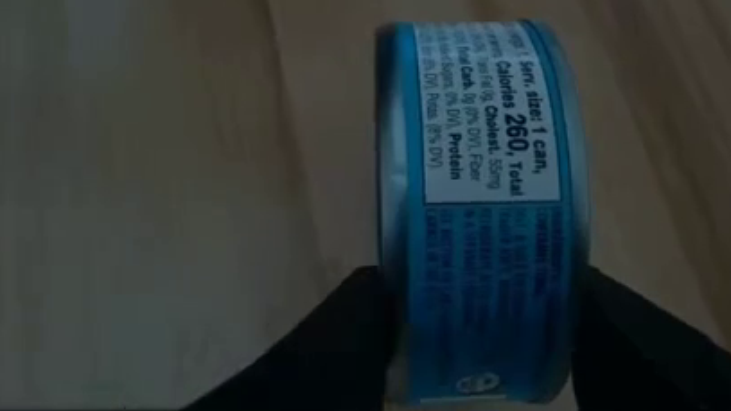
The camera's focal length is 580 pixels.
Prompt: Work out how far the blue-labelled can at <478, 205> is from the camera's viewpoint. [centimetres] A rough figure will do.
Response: about 9 centimetres

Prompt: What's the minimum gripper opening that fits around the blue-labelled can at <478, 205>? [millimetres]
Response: about 34 millimetres

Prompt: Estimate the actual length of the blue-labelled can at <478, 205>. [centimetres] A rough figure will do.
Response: about 7 centimetres

